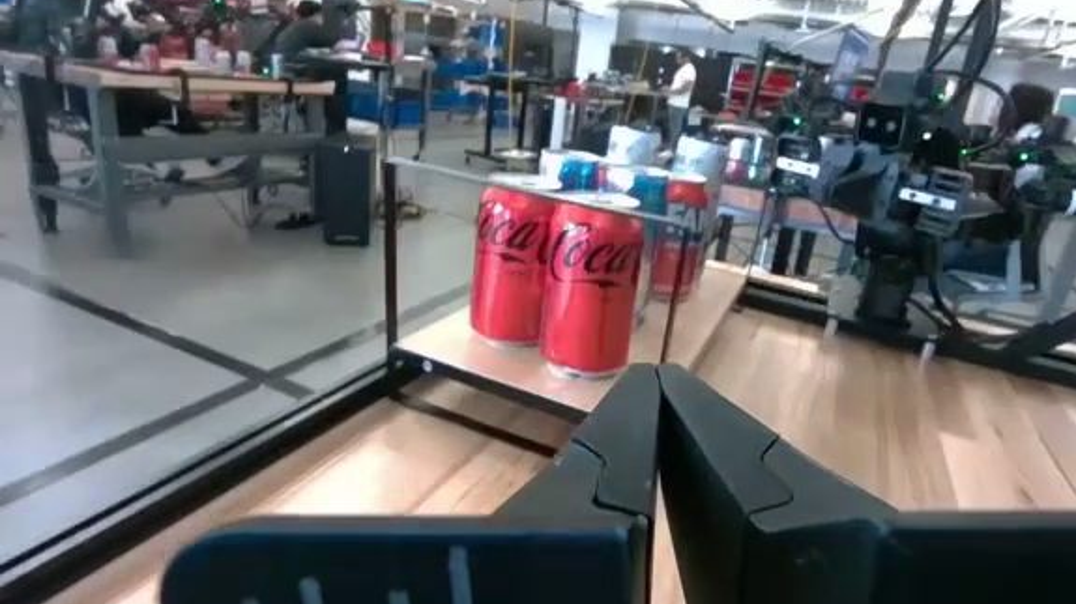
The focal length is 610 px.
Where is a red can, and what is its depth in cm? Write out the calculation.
Location: (596, 245)
Endpoints: (585, 376), (601, 195)
Size in the image = sqrt((601 - 585)^2 + (376 - 195)^2) = 182 px
True size ≈ 12.6 cm
Depth = focal length * true size / size in the image = 610 * 12.6 / 182 = 42.2 cm
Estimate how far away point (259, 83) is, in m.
3.007
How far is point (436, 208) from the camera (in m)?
4.326
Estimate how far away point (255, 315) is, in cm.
245.1
